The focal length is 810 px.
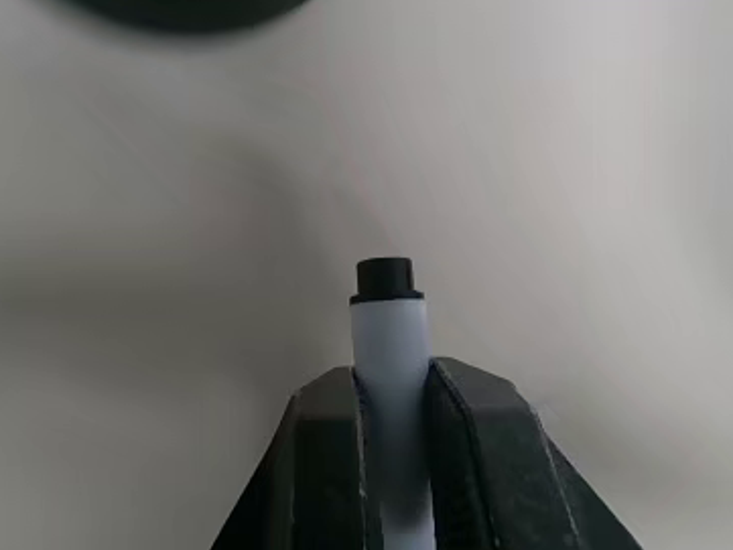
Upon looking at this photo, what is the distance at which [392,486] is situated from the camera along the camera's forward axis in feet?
0.291

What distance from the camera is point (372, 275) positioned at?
97mm

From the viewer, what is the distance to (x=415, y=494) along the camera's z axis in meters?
0.089

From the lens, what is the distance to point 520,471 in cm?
7.0

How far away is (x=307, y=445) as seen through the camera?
0.075 meters

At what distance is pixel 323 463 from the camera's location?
72 millimetres

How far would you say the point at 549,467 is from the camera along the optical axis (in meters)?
0.071

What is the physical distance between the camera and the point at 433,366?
0.094 meters

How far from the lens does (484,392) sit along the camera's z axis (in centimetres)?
8.3
